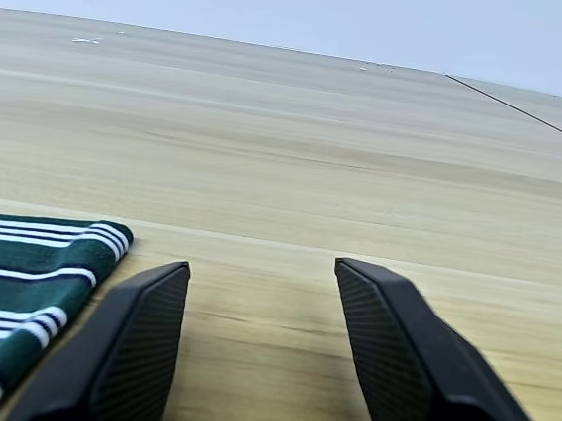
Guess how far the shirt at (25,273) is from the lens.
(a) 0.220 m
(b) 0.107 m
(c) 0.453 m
(b)
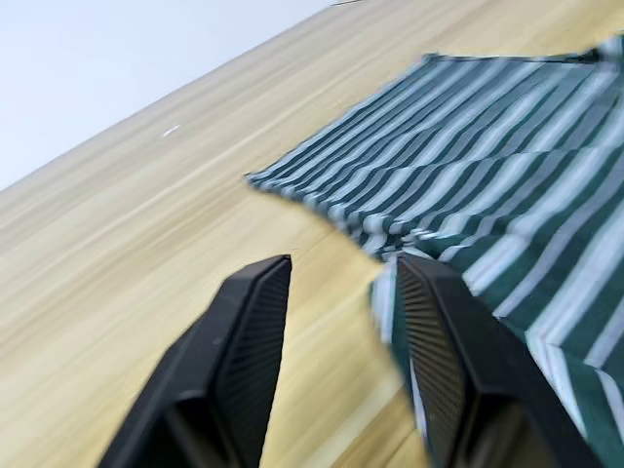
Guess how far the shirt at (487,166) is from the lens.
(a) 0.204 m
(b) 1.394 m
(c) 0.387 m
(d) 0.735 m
(a)
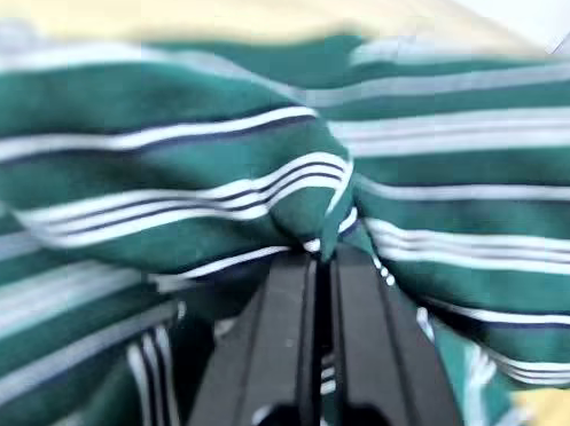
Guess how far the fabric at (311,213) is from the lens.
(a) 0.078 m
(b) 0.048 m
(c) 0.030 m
(a)
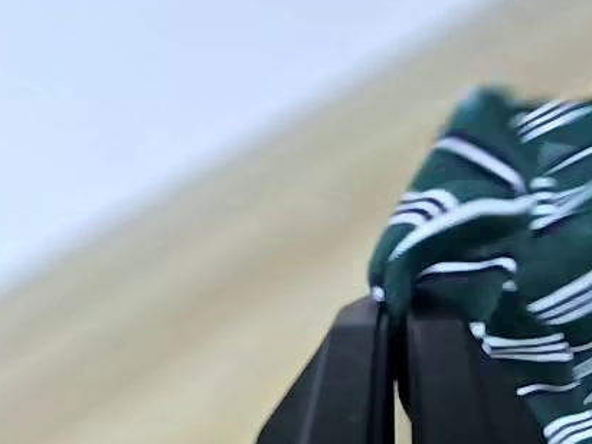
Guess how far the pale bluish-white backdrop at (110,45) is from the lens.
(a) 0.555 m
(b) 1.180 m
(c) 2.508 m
(a)
